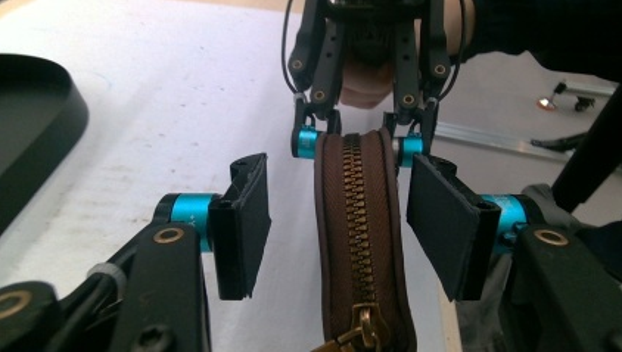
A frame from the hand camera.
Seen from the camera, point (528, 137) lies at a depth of 1.293 metres.
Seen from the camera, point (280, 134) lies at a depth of 0.285 metres.
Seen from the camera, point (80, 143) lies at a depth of 0.265 metres.
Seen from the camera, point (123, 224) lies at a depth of 0.219 metres.
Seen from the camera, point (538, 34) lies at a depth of 0.263 metres.
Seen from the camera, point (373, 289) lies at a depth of 0.088 metres.
